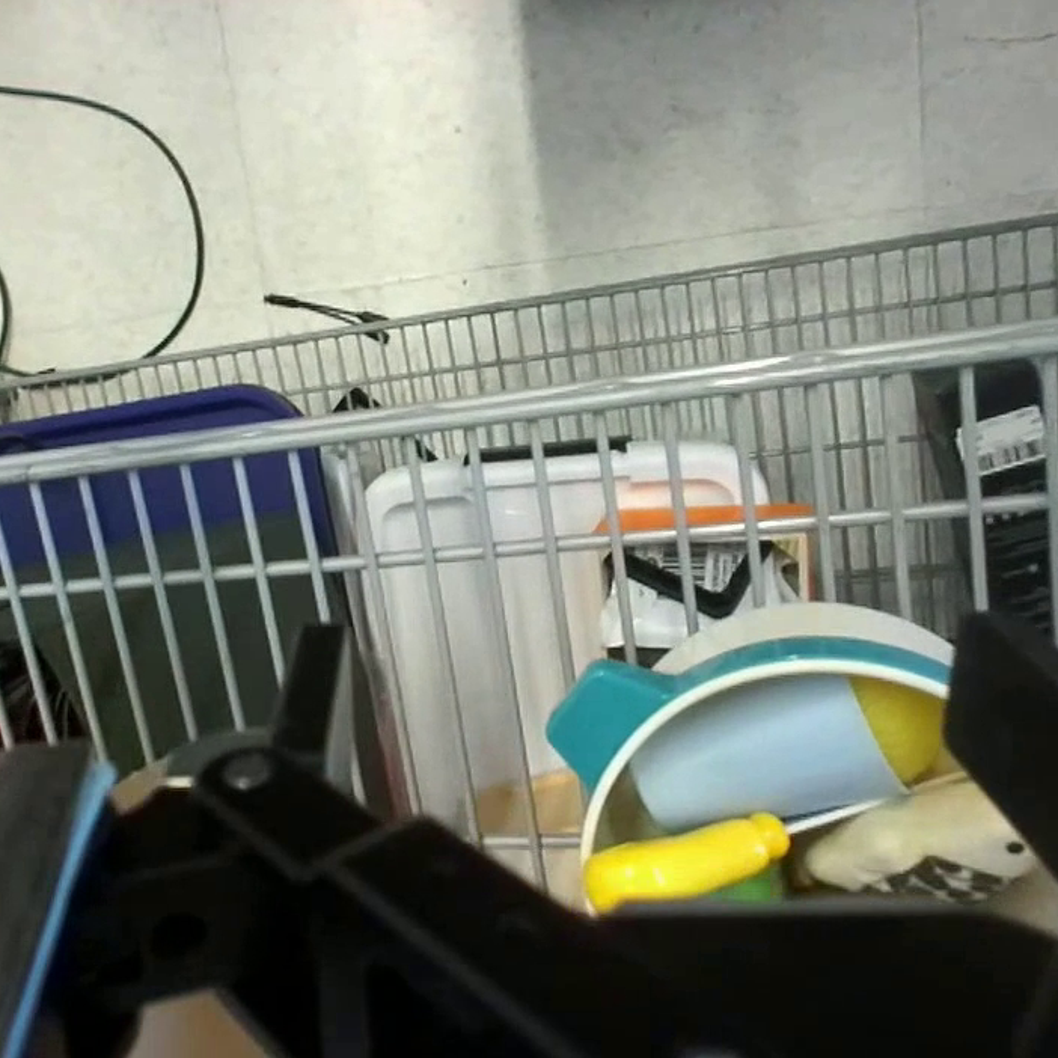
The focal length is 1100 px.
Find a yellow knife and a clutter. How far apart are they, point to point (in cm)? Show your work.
Yellow knife: pixel (688, 862), depth ≈ 29.7 cm
Clutter: pixel (880, 843), depth ≈ 29.1 cm
Gap in the image plane ≈ 5.0 cm
Depth gap = 29.7 - 29.1 = 0.6 cm
Straight-line distance = sqrt(gap in the image plane^2 + depth gap^2) = sqrt(5.0^2 + 0.6^2) = 5.0 cm
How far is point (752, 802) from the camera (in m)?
0.303
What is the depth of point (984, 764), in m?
0.152
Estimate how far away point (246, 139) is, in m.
1.096
